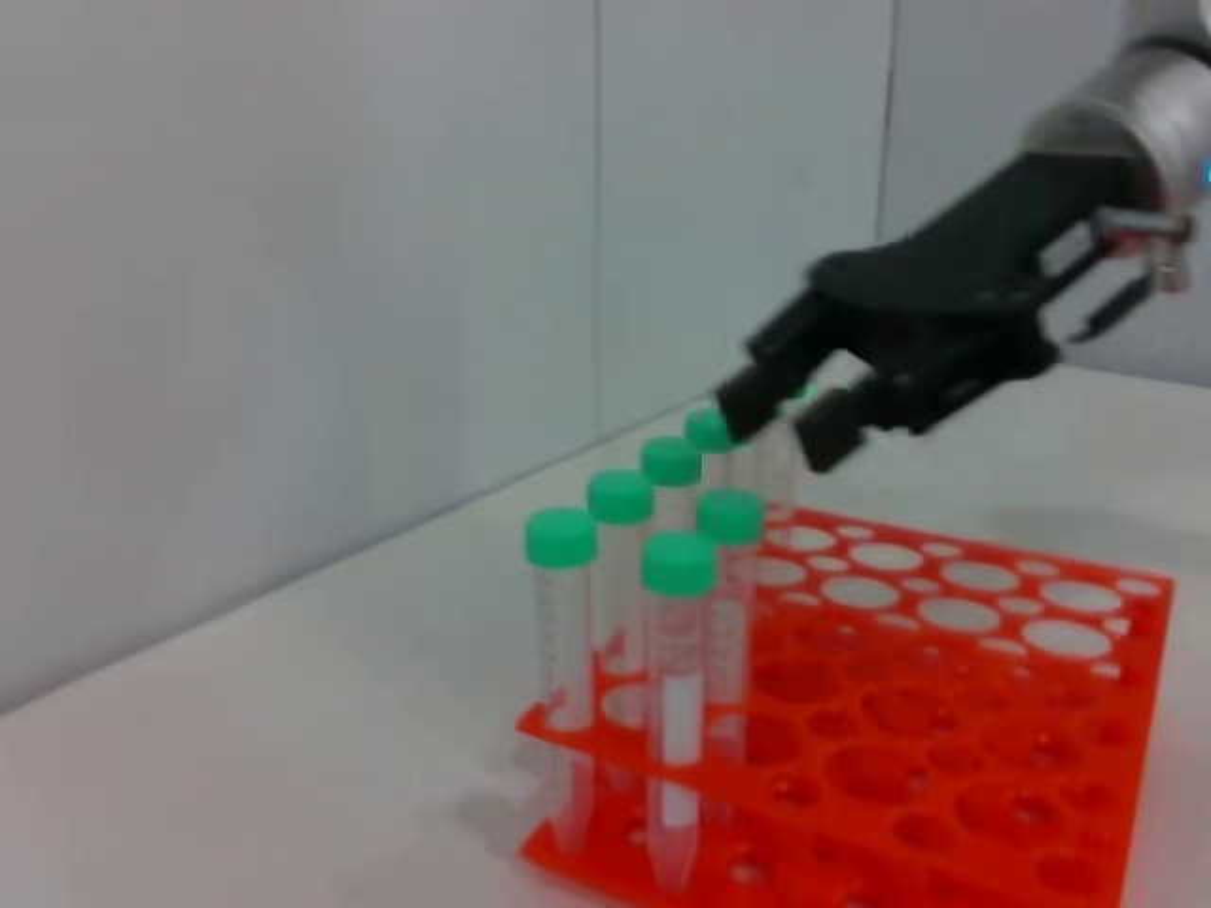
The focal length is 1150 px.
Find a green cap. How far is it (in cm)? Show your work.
Pixel: (678, 558)
Endpoints: (644, 564), (716, 564)
Size in the image = 716 - 644 = 72 px
Actual size ≈ 2.0 cm
Depth = focal length · actual size / size in the image = 1150 · 2.0 / 72 = 31.9 cm
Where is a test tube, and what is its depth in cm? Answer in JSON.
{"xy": [561, 534], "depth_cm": 33.6}
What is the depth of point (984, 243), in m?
0.383
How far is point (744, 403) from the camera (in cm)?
41.2
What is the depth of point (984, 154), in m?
0.915
